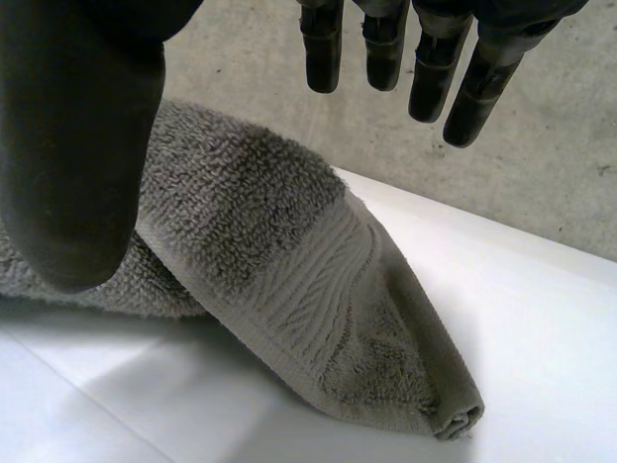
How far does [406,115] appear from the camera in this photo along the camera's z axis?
581 mm

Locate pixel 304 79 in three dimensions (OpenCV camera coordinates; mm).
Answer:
(-7, -251, 642)

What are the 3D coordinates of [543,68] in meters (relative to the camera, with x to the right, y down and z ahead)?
(0.300, -0.209, 0.495)

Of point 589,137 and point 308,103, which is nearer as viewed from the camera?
point 589,137

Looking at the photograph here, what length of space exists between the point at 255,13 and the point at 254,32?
30 millimetres

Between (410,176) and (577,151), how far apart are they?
8.47 inches

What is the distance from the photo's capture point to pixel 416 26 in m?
0.550

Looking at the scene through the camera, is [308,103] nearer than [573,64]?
No

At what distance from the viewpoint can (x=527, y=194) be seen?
531 millimetres

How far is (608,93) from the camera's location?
471 mm

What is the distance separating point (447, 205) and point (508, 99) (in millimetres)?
162

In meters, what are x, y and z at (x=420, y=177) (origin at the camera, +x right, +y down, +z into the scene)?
(0.169, -0.082, 0.590)

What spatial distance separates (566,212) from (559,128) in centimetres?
11.1

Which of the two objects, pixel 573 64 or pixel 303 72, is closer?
pixel 573 64

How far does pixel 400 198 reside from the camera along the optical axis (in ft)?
1.801

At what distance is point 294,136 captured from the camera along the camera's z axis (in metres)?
0.672

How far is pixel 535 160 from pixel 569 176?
0.151 ft

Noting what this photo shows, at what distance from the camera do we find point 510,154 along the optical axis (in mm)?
531

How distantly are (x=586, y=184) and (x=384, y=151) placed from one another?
270 millimetres

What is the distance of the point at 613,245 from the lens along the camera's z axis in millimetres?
499

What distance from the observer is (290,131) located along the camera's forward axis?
26.49 inches
